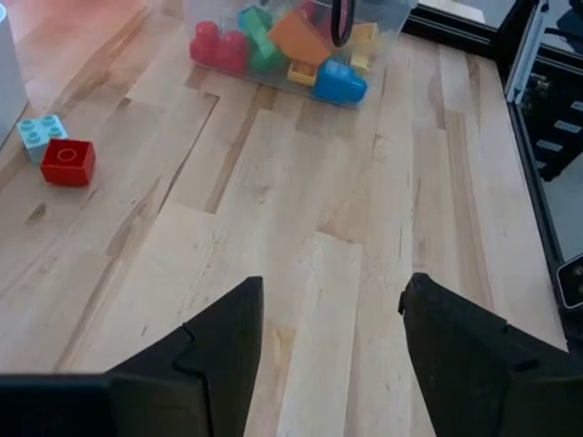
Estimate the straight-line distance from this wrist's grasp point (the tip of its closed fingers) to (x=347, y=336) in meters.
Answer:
0.200

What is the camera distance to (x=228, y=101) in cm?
42.9

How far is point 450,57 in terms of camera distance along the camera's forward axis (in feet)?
1.955

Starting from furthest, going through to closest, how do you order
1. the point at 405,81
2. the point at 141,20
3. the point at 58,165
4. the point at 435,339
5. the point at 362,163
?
the point at 405,81
the point at 141,20
the point at 362,163
the point at 58,165
the point at 435,339

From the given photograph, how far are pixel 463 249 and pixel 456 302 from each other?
31.1cm

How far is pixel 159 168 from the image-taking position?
1.166ft

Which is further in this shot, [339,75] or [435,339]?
[339,75]

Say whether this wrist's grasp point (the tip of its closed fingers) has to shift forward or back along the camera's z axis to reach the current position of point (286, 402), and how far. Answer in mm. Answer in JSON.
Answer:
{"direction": "forward", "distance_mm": 149}

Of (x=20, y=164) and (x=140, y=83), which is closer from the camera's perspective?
(x=20, y=164)

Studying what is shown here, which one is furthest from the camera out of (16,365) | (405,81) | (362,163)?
(405,81)

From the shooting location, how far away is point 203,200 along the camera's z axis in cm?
34.3

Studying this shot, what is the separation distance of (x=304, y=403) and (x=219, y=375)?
8.60 inches

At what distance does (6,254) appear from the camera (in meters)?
0.280

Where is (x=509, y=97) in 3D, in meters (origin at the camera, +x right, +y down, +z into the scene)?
(0.312, -0.173, 0.556)

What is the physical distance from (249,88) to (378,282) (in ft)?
0.872

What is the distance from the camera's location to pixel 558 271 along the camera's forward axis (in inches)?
14.05

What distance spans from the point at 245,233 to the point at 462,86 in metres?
0.408

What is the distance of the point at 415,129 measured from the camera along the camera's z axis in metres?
0.467

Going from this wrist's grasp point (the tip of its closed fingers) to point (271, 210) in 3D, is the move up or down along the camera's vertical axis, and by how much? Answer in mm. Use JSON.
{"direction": "up", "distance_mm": 27}

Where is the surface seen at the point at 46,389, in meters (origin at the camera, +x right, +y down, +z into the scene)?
(-0.022, 0.015, 0.035)

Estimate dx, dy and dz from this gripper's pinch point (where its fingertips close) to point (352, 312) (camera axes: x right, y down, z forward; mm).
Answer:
(36, 54, 198)

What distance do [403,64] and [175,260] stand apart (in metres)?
0.430

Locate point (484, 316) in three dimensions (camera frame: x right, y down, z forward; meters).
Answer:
(0.039, 0.020, 0.078)

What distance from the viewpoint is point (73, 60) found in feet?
1.377

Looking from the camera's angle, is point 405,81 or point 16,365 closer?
point 16,365

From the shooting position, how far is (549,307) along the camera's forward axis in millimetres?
348

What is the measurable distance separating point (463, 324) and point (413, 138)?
0.414 metres
